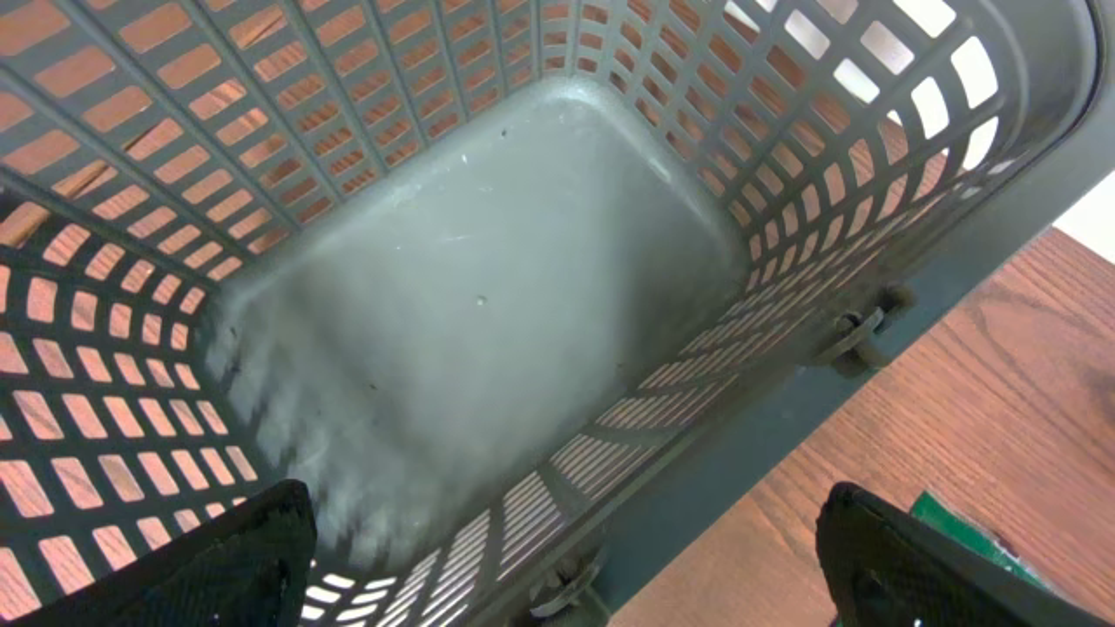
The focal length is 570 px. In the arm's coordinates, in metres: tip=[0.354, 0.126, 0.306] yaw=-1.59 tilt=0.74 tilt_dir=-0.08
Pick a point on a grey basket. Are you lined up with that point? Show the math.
Grey basket: pixel (525, 262)
Where the gripper would land if it went straight down: (532, 488)
Error right in the picture ≈ -0.009 m
Error up in the picture ≈ 0.157 m
Picture right, in the arm's axes = (cos(yaw), sin(yaw)) = (cos(-1.59), sin(-1.59)) = (-0.019, -1.000)
Picture up, in the arm's axes = (-sin(yaw), cos(yaw)) = (1.000, -0.019)
Move = error right * picture right + error up * picture up = -0.009 * (-0.019, -1.000) + 0.157 * (1.000, -0.019) = (0.157, 0.006) m
New position = tip + move = (0.354, 0.126) + (0.157, 0.006) = (0.511, 0.132) m
Length of the move = sqrt(0.157^2 + 0.006^2) = 0.157 m
Lined up (within 0.02 m)? 0.157 >= 0.02, so no
